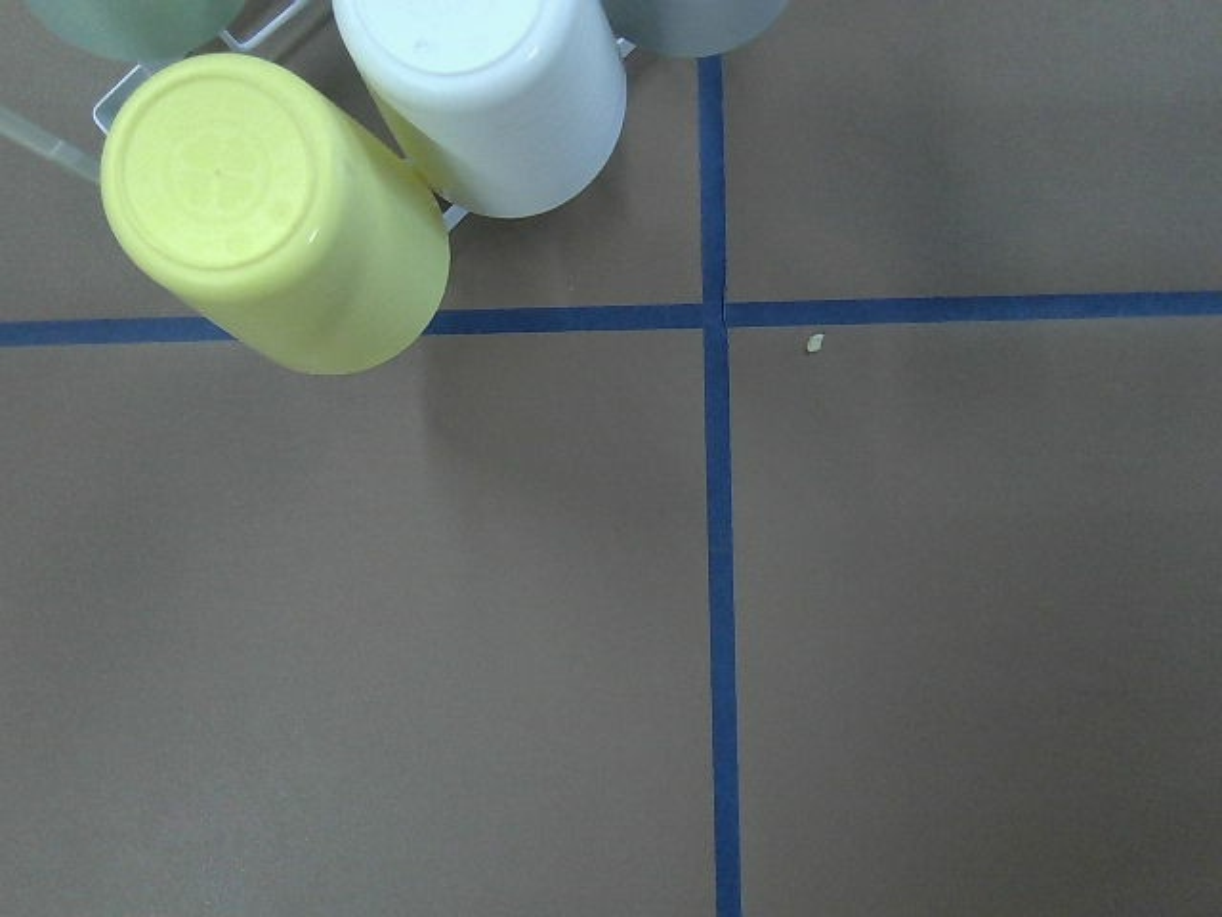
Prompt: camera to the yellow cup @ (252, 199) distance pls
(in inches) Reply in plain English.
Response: The z-distance from the camera to the yellow cup @ (252, 199) is 7.8 in.

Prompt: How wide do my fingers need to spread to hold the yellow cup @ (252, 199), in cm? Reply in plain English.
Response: Measured across, the yellow cup @ (252, 199) comes to 5.7 cm.

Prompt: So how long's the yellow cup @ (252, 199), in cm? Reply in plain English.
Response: Physically, the yellow cup @ (252, 199) is about 9.7 cm in length.

